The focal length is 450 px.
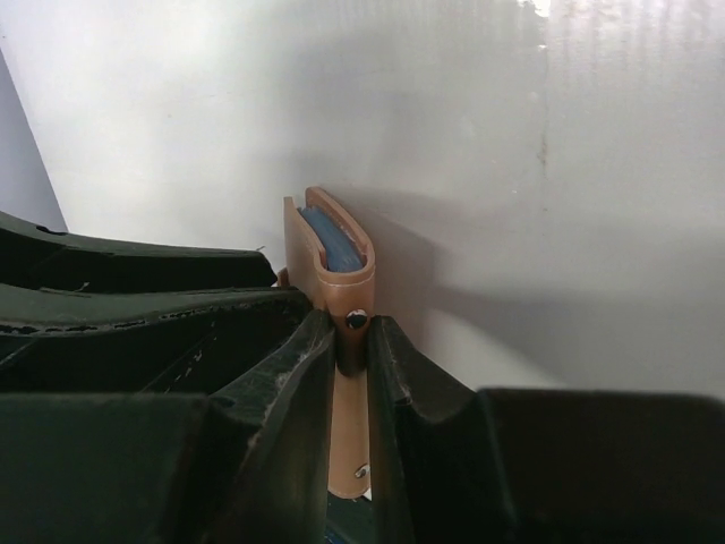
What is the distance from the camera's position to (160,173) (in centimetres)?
28.0

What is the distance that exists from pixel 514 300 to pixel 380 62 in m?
0.087

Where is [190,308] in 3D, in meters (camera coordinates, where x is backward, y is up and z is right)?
(-0.131, -0.011, -0.051)

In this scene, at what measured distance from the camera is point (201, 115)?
0.730 feet

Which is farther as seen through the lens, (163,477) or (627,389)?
(627,389)

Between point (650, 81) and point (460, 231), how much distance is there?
63 mm

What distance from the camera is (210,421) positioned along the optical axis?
0.034m

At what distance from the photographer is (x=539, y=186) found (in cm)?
12.0

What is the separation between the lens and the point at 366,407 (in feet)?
0.502

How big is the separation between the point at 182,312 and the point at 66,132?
1.179ft

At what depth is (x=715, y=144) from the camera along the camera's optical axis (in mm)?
92

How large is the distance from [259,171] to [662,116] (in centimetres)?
15.7

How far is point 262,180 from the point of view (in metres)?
0.205

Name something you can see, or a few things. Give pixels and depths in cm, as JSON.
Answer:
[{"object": "snap", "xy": [357, 321], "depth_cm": 13.2}]

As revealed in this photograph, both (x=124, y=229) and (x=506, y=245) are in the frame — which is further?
(x=124, y=229)

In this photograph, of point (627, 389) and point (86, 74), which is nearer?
point (627, 389)

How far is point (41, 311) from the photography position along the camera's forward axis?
0.106 meters

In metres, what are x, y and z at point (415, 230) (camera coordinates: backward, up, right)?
(-0.155, 0.014, 0.019)
